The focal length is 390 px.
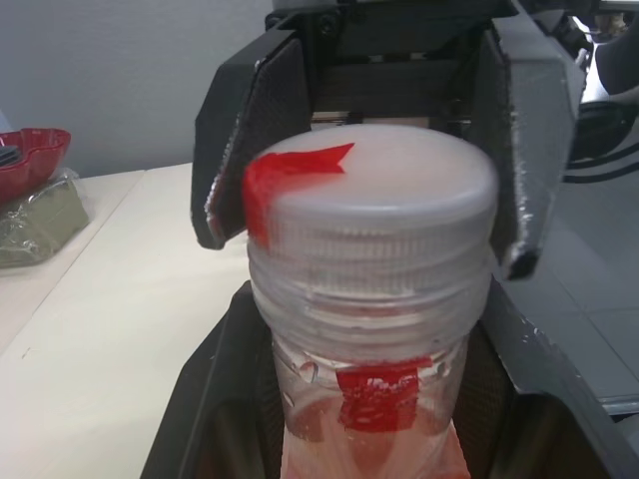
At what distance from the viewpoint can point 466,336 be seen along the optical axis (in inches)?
2.43

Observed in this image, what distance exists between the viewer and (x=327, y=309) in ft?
0.175

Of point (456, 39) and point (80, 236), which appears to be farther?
point (80, 236)

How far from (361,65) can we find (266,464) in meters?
0.092

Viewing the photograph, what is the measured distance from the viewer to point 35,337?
33.2cm

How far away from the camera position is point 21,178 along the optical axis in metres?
0.417

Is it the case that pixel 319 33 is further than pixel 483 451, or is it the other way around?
pixel 319 33

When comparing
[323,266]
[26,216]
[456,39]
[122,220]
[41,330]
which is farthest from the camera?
[122,220]

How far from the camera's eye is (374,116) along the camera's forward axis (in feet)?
0.368

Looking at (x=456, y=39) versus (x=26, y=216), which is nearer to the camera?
(x=456, y=39)

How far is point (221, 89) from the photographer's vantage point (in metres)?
0.071

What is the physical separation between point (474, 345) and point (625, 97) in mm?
258

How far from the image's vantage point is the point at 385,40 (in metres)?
0.098

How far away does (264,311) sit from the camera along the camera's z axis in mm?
61

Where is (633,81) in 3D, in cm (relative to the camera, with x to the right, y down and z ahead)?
(18.5, -9.3, 22.8)

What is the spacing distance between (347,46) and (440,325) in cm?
7.7

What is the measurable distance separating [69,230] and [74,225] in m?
0.011

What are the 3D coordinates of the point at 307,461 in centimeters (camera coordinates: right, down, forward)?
(-0.2, 3.9, 6.9)

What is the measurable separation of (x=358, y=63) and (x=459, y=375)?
7.9 centimetres

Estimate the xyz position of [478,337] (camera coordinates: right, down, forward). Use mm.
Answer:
(26, 16, 63)

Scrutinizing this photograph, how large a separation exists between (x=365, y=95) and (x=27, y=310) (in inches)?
15.72

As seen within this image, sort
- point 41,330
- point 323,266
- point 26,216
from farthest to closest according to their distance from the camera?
1. point 26,216
2. point 41,330
3. point 323,266

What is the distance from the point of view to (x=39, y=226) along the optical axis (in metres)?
0.427
